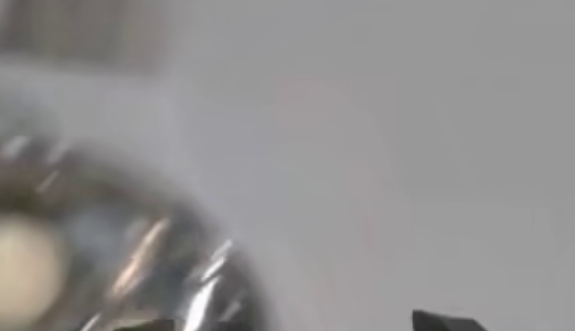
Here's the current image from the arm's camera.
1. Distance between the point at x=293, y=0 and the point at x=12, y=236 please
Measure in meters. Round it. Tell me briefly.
Just about 0.44 meters.
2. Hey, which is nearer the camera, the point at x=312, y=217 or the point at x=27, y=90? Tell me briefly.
It's the point at x=312, y=217.
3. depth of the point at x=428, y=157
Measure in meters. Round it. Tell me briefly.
It's 0.57 meters away.
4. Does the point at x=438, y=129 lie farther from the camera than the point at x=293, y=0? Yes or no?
no
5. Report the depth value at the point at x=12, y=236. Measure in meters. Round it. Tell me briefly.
The camera is 0.42 meters from the point at x=12, y=236.
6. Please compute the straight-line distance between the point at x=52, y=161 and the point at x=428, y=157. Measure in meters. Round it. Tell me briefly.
They're about 0.32 meters apart.
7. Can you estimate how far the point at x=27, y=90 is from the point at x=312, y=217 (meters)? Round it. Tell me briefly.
Just about 0.42 meters.
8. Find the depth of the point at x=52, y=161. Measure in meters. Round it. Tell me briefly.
Roughly 0.45 meters from the viewpoint.
